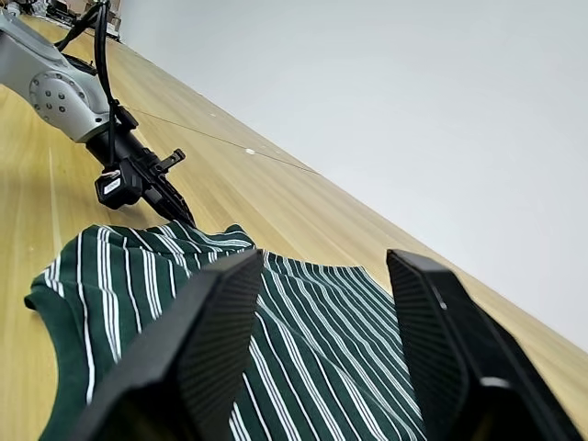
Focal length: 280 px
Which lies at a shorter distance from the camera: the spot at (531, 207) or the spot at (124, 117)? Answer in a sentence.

The spot at (124, 117) is nearer.

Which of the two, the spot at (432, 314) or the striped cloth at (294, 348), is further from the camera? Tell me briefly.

Farther: the striped cloth at (294, 348)

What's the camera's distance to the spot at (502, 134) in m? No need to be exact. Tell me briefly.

About 0.66 meters.

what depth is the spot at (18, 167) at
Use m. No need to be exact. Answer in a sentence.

The camera is 0.31 meters from the spot at (18, 167).

